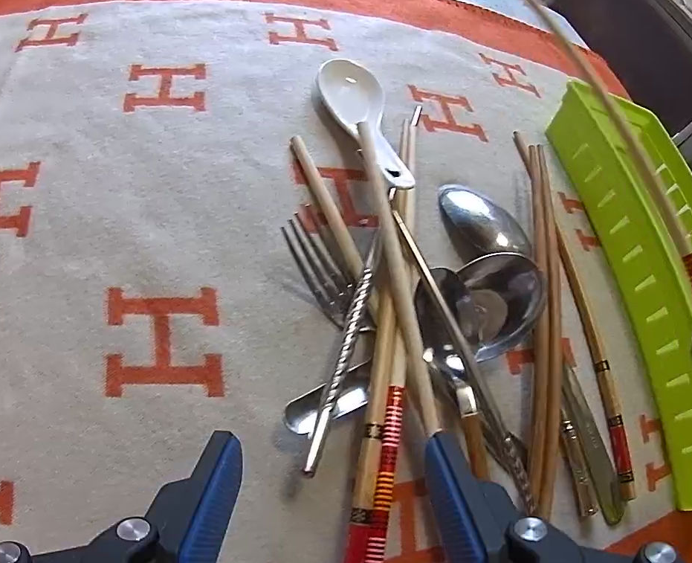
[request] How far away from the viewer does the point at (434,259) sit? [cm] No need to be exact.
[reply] 22 centimetres
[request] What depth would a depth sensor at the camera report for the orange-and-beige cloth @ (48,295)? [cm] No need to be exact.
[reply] 16 centimetres
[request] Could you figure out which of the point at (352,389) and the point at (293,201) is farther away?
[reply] The point at (293,201)
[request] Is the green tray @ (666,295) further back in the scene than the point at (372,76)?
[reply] No
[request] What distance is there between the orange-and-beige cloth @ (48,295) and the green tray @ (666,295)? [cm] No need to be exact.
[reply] 31 centimetres
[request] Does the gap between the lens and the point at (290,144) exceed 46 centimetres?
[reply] No
